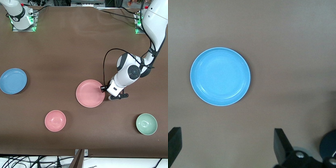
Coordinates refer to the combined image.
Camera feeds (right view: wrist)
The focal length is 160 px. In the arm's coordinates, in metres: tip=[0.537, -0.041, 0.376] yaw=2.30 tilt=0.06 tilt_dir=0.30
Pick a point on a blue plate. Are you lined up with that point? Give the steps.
Blue plate: at (220, 76)
Where the gripper would land: (238, 73)
Gap right in the picture ~ -0.061 m
Gap up in the picture ~ -0.013 m
Picture right, in the arm's axes = (cos(yaw), sin(yaw)) = (cos(2.30), sin(2.30)) = (-0.666, 0.746)
Picture up, in the arm's axes = (-sin(yaw), cos(yaw)) = (-0.746, -0.666)
Move = gap right * picture right + gap up * picture up = -0.061 * (-0.666, 0.746) + (-0.013) * (-0.746, -0.666) = (0.050, -0.037) m
Goal = tip + move = (0.537, -0.041) + (0.050, -0.037) = (0.587, -0.078) m
Length of the move = sqrt(0.050**2 + (-0.037)**2) = 0.062 m
Lined up (within 0.02 m)? 0.062 >= 0.02, so no
